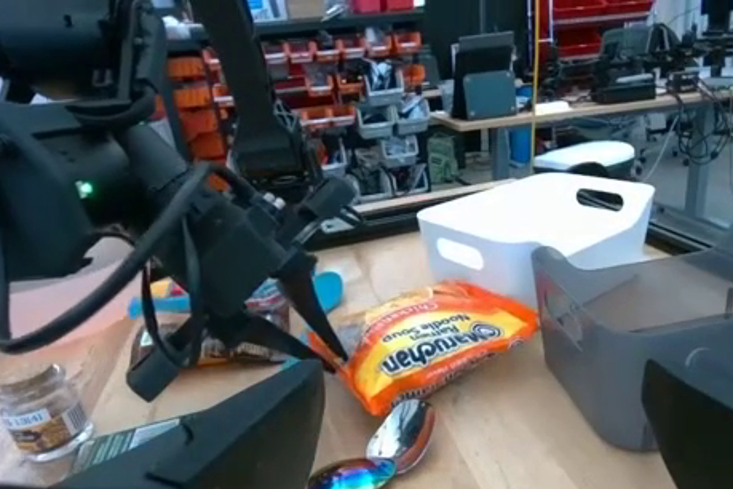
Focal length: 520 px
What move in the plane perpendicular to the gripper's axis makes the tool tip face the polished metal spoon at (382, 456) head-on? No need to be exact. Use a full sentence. Along its own axes, the gripper should go toward the polished metal spoon at (382, 456) by 39 millimetres left and 133 millimetres down.
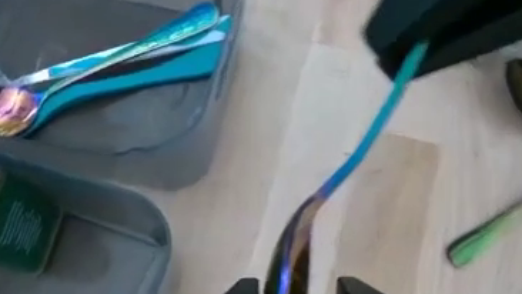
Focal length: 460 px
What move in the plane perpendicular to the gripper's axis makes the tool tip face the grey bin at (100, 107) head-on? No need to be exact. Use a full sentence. Along its own axes, the gripper should go toward the grey bin at (100, 107) by 106 millimetres left and 18 millimetres up.
